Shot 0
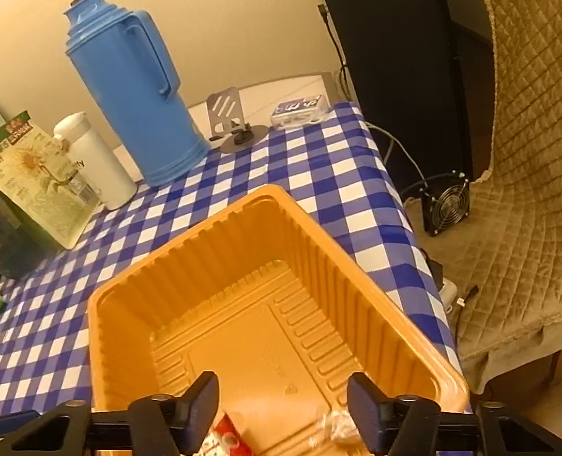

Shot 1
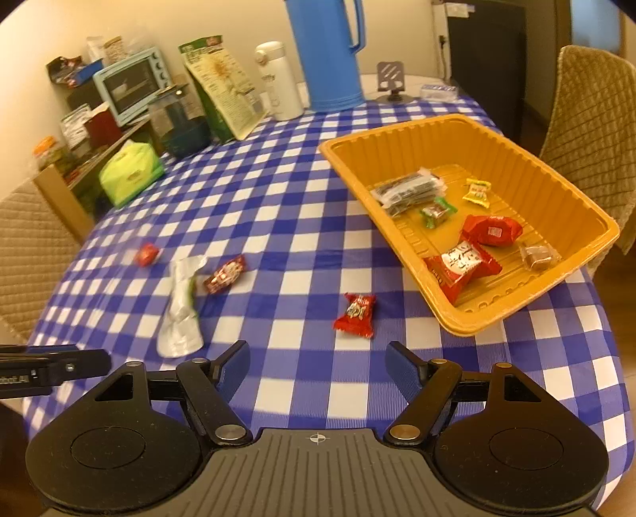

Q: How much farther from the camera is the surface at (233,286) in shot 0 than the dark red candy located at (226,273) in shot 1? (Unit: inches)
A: 3.3 inches.
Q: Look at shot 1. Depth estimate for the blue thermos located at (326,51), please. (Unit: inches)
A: 19.3 inches.
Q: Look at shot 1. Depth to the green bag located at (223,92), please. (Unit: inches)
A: 21.1 inches.
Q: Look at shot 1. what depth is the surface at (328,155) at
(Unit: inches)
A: 12.0 inches.
